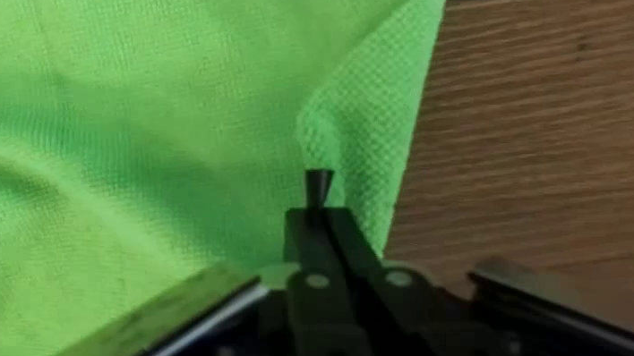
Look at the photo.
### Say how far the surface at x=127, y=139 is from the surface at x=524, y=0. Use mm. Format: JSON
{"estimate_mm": 153}

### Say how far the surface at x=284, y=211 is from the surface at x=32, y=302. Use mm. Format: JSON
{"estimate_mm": 110}

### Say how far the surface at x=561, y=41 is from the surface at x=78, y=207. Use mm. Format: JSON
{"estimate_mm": 189}

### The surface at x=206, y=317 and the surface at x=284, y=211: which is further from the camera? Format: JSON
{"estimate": "surface at x=284, y=211"}

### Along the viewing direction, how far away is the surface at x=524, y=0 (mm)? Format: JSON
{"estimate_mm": 248}

